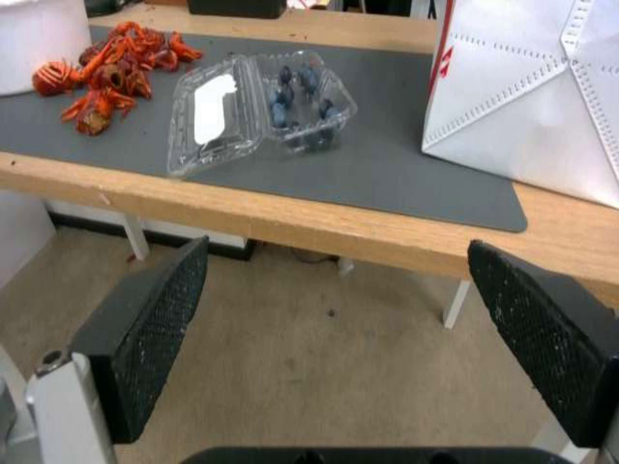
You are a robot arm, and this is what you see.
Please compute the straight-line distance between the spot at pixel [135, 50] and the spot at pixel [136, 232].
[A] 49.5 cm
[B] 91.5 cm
[B]
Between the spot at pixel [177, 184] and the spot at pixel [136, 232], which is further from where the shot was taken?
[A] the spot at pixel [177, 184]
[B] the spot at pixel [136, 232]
[B]
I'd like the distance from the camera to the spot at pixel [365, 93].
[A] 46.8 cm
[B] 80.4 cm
[A]
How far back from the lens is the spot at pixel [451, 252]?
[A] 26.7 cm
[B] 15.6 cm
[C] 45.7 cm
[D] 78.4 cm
[A]
